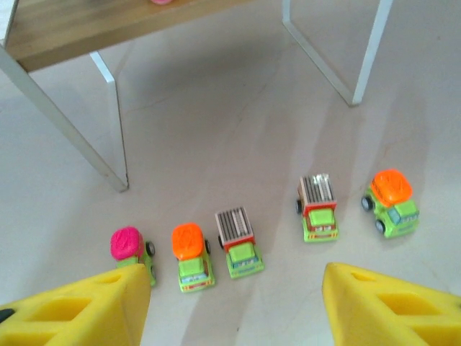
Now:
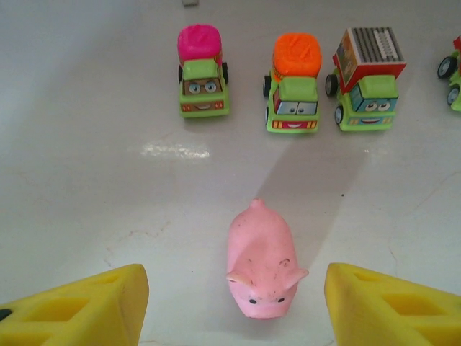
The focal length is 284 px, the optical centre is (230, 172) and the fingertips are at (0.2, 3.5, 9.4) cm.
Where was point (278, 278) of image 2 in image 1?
out of view
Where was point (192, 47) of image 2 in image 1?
[120, 253]
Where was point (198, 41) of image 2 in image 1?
[123, 246]
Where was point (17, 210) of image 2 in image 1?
out of view
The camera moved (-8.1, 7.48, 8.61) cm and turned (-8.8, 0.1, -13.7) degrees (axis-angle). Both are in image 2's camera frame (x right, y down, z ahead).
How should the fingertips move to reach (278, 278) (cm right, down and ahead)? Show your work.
In image 1: out of view, so can't triangulate
Estimated depth ≈ 11.2 cm
Right of the camera = (x − centre x) × depth / focal length = (278 − 230) × 11.2 / 284 = 1.9 cm
Down from the camera = (y − centre y) × depth / focal length = (278 − 172) × 11.2 / 284 = 4.2 cm
Offset = (right, down, depth) − fingertips = (1.9, 4.2, 11.2) − (0.2, 3.5, 9.4) = (1.7, 0.7, 1.8) cm
Between the fingers? maybe
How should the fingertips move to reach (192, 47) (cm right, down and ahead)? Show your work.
In image 1: (120, 253)
Lens distortion: small
Corrected for the turn = (120, 253) rotated by (8.8, -0.1, 13.7) degrees = (112, 181)
Disparity in y = 181 − 47 = 134 px
Pixels from centre = 181 − 172 = 9 px
Depth = (focal length × move down − pixels from centre × move ahead) / disparity = (284 × 7.48 − 9 × 8.61) / 134 = (2124.32 − 77.49) / 134 = 2046.83 / 134 = 15.3 cm
Right of the camera = (x − centre x) × depth / focal length = (192 − 230) × 15.3 / 284 = -2.0 cm
Down from the camera = (y − centre y) × depth / focal length = (47 − 172) × 15.3 / 284 = -6.7 cm
Offset = (right, down, depth) − fingertips = (-2.0, -6.7, 15.3) − (0.2, 3.5, 9.4) = (-2.2, -10.2, 5.9) cm
Between the fingers? no
